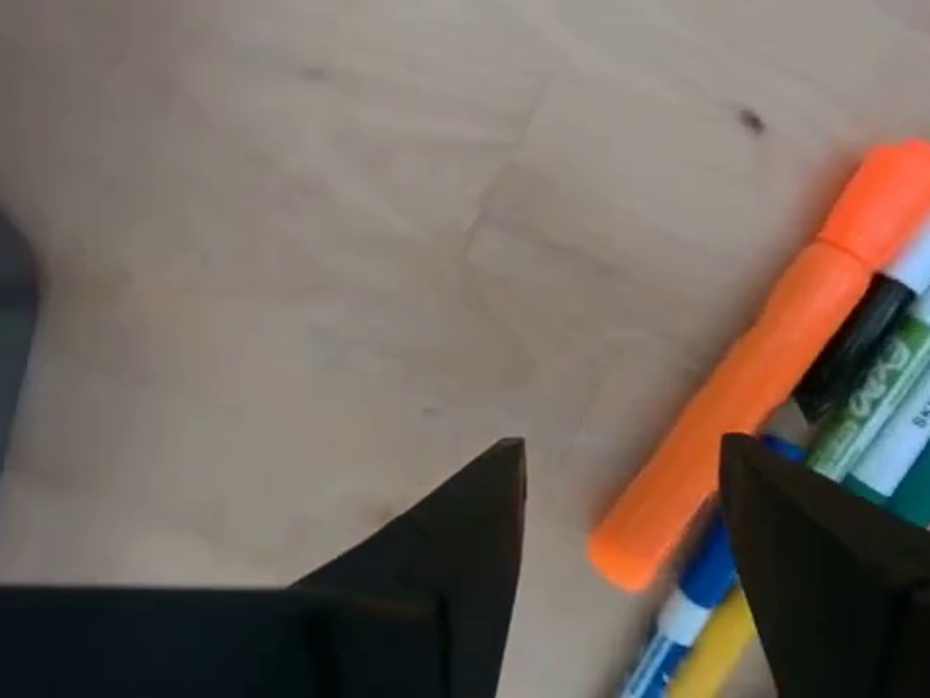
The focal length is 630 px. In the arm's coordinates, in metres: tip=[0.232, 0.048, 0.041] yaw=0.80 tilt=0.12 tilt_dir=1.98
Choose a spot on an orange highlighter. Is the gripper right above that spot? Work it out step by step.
Orange highlighter: pixel (768, 369)
Where the gripper would land: (590, 375)
Gap right in the image ~ 0.043 m
Gap up in the image ~ 0.003 m
Image right, in the arm's axes = (cos(yaw), sin(yaw)) = (cos(0.80), sin(0.80)) = (0.697, 0.717)
Image up, in the arm's axes = (-sin(yaw), cos(yaw)) = (-0.717, 0.697)
Move = gap right * image right + gap up * image up = 0.043 * (0.697, 0.717) + 0.003 * (-0.717, 0.697) = (0.028, 0.033) m
Target = tip + move = (0.232, 0.048) + (0.028, 0.033) = (0.260, 0.081) m
Length of the move = sqrt(0.028**2 + 0.033**2) = 0.043 m
Lined up (within 0.02 m)? 0.043 >= 0.02, so no
